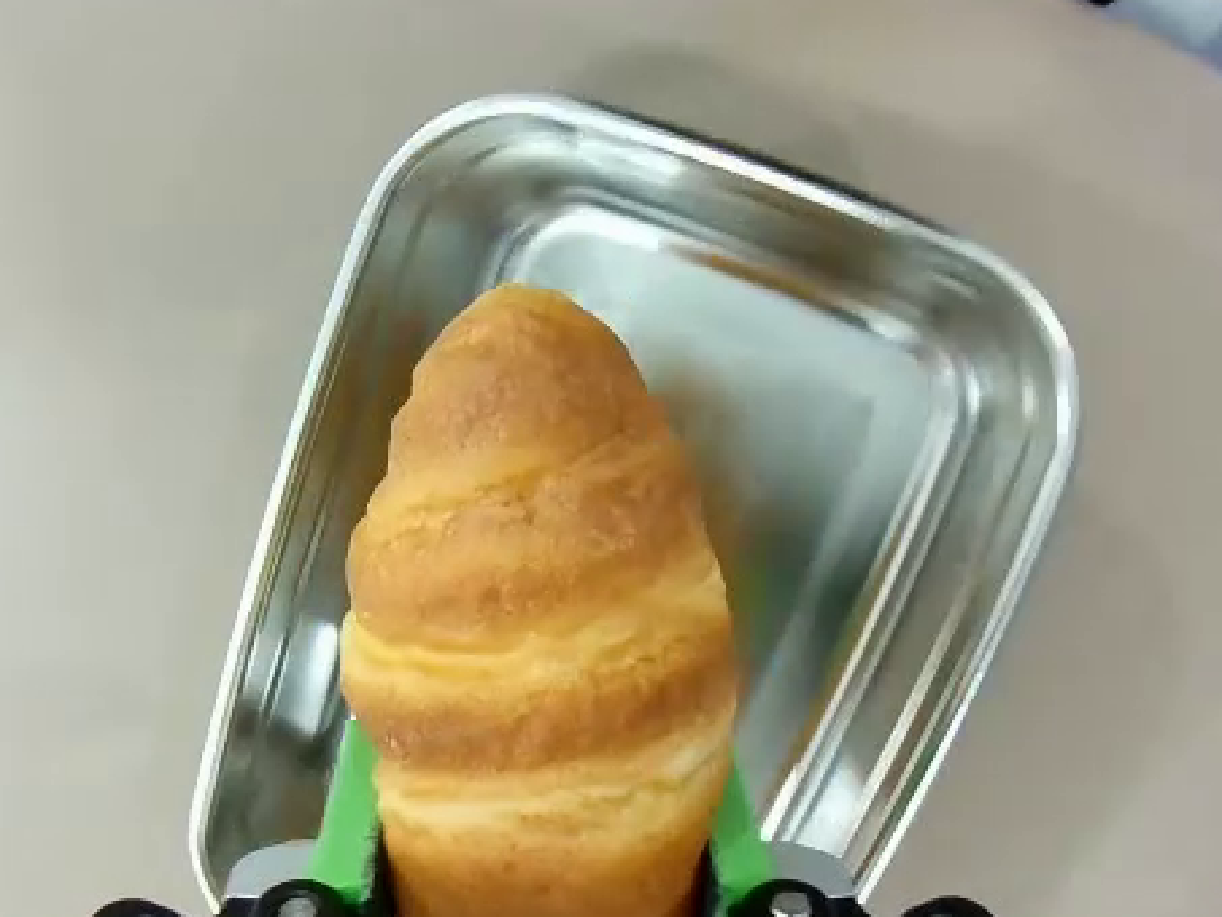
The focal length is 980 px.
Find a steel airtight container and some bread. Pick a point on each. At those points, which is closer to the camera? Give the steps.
Steel airtight container: pixel (945, 484), depth ≈ 19.4 cm
Bread: pixel (532, 645), depth ≈ 10.8 cm
Depths: 10.8 < 19.4
Answer: bread
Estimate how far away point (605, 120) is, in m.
0.15
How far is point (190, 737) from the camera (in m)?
0.25
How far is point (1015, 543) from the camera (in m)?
0.15
